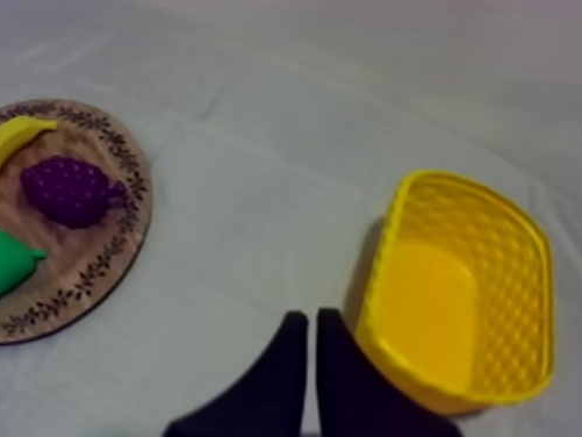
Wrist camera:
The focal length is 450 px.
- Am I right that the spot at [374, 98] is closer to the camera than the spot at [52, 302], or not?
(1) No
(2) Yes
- (1)
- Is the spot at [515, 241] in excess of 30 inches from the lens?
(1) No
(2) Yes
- (1)
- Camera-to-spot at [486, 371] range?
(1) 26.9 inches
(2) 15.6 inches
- (2)
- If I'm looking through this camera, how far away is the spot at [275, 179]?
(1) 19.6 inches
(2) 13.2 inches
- (1)
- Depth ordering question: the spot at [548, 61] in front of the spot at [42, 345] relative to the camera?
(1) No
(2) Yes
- (1)
